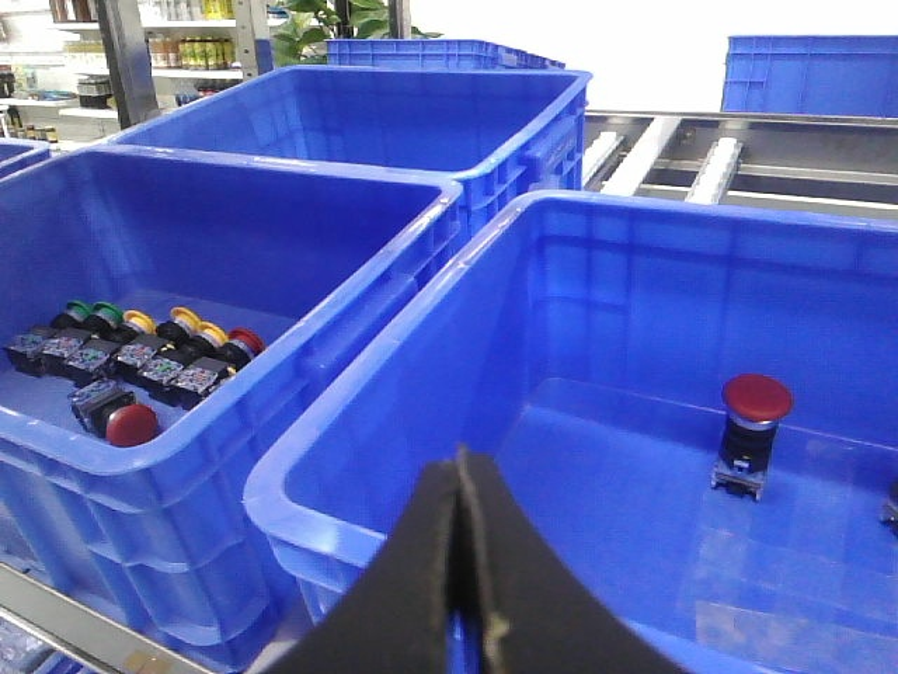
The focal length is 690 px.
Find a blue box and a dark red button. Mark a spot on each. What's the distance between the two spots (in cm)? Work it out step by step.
Blue box: at (344, 122), depth ≈ 92.5 cm
Dark red button: at (759, 399), depth ≈ 41.4 cm
Offset across the image ≈ 44.7 cm
Depth offset = 92.5 - 41.4 = 51.1 cm
Distance = √(offset across the image² + depth offset²) = √(44.7² + 51.1²) = 67.9 cm
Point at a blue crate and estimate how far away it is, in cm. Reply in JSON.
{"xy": [571, 350], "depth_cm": 54.5}
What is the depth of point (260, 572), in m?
0.372
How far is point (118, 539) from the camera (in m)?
0.336
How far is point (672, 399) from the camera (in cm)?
52.5
